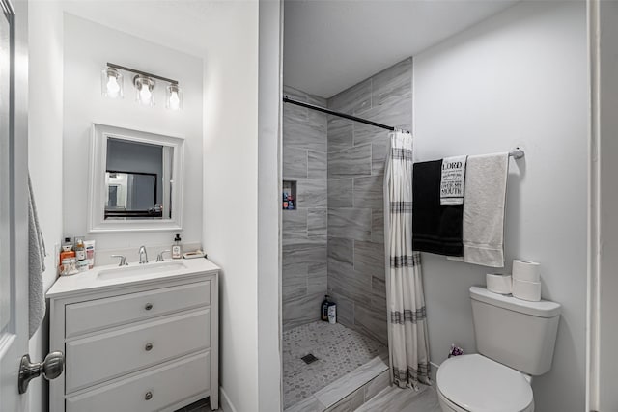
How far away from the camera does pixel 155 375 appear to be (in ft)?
4.78

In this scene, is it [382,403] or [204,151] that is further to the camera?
[204,151]

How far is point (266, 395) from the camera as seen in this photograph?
124 cm

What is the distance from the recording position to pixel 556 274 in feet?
4.40

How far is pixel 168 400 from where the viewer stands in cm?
149

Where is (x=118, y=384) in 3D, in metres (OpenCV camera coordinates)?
(-1.03, 0.96, 1.36)

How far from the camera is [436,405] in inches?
64.2

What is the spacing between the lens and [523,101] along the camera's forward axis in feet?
4.77

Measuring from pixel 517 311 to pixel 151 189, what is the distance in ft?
8.16

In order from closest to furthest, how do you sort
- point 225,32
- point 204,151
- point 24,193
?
1. point 24,193
2. point 225,32
3. point 204,151

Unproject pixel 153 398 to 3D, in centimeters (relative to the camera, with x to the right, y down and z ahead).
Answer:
(-89, 110, 145)

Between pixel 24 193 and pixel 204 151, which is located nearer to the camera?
pixel 24 193

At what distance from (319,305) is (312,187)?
126 cm

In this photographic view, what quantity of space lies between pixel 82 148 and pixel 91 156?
0.08 metres

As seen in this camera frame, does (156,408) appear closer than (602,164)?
No

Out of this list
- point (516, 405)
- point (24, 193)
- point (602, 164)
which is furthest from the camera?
point (516, 405)

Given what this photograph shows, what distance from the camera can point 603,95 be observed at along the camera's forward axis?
14.6 inches

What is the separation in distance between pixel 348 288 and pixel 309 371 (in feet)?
2.91

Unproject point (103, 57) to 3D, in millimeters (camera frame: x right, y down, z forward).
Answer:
(-1442, -1045, 1775)

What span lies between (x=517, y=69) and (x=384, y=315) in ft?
6.45

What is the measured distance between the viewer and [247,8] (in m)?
1.34

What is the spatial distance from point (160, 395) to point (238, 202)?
47.6 inches

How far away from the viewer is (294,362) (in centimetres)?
196
